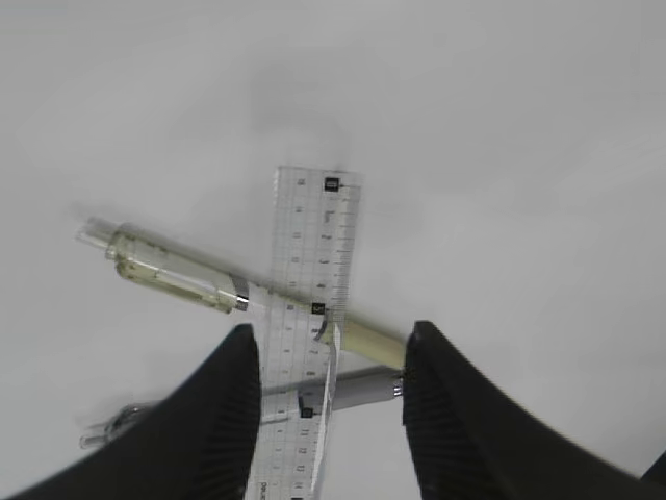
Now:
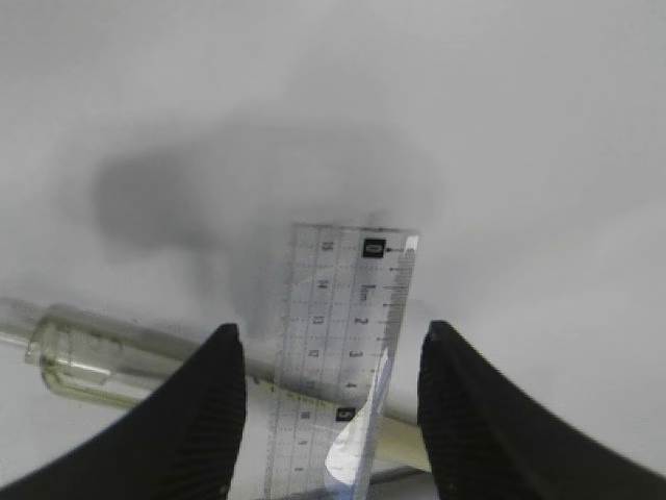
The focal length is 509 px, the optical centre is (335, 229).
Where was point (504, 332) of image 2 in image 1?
[432, 254]
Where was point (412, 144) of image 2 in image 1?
[356, 115]
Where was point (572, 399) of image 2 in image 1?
[491, 311]
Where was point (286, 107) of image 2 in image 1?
[273, 90]
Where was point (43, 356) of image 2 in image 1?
[117, 254]
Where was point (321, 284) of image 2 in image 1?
[297, 209]
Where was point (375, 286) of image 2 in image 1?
[334, 212]
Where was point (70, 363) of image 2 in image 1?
[134, 260]
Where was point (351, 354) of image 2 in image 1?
[320, 262]
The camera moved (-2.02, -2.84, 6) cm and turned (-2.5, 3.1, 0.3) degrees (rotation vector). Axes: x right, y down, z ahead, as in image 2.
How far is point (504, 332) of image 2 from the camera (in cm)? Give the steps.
Match in image 1: (432, 254)
Lens distortion: small
With the camera's turn undone = (432, 254) rotated by (2.5, -3.1, -0.3) degrees = (404, 231)
Shift in y = 231 - 332 = -101 px
Pixels from centre = 231 - 229 = 2 px
Depth = (focal length * move down - pixels from centre * move ahead) / shift = (509 * (-2.84) - 2 * 6) / (-101) = (-1445.56 - 12) / (-101) = -1457.56 / (-101) = 14.4 cm
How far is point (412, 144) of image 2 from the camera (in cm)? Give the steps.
Match in image 1: (356, 115)
Lens distortion: small
With the camera's turn undone = (356, 115) rotated by (2.5, -3.1, -0.3) degrees = (328, 91)
Shift in x = 328 - 412 = -84 px
Pixels from centre = 328 - 335 = -7 px
Depth = (focal length * move right - pixels from centre * move ahead) / shift = (509 * (-2.02) - (-7) * 6) / (-84) = (-1028.18 - (-42)) / (-84) = -986.18 / (-84) = 11.7 cm
